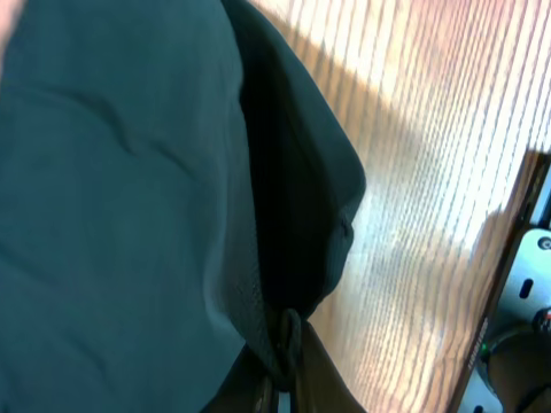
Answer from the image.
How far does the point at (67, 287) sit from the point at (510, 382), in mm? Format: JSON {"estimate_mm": 387}
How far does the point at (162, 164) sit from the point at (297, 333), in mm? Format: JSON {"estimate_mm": 282}
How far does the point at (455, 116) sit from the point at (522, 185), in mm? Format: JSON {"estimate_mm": 73}
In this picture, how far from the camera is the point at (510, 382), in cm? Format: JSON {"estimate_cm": 19.5}
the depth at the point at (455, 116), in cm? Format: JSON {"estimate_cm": 27.3}
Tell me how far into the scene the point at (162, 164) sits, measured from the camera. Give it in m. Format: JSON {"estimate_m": 0.335}
